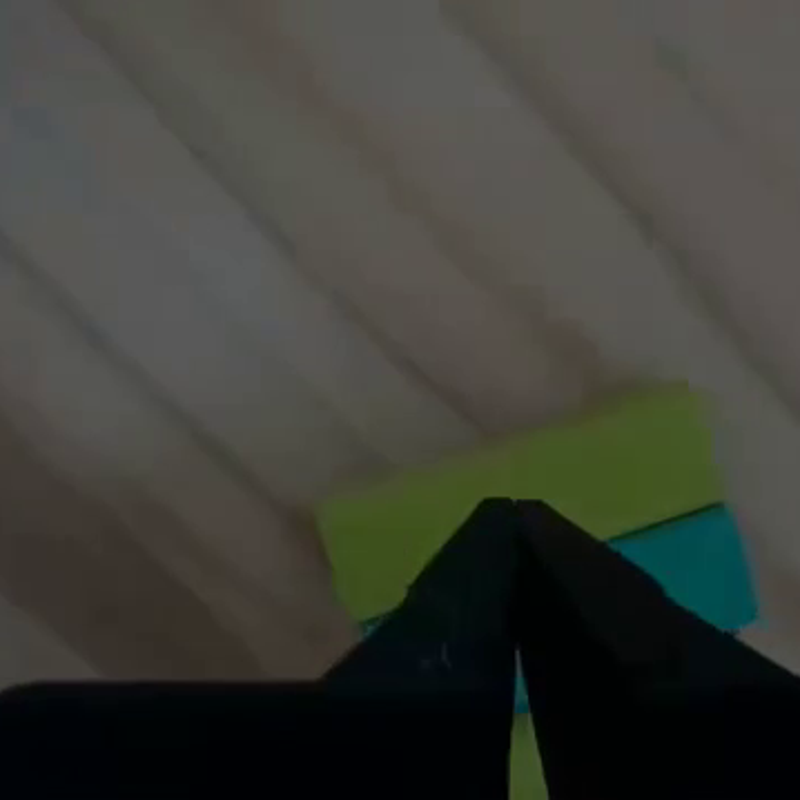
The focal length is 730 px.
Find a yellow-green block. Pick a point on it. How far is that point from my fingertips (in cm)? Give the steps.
Where the fingertips would meet: at (515, 530), depth: about 10.9 cm
Yellow-green block: at (620, 466), depth: about 13.7 cm
Ahead = object depth - fingertip depth = 13.7 - 10.9 = 2.8 cm
Right of the fingertips: about 2.3 cm
Down from the fingertips: about -0.7 cm
Straight-line distance = sqrt(ahead^2 + right^2 + down^2) = sqrt(2.8^2 + 2.3^2 + (-0.7)^2) = 3.7 cm
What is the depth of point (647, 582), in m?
0.077
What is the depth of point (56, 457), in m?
0.139
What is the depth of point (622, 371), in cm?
15.0
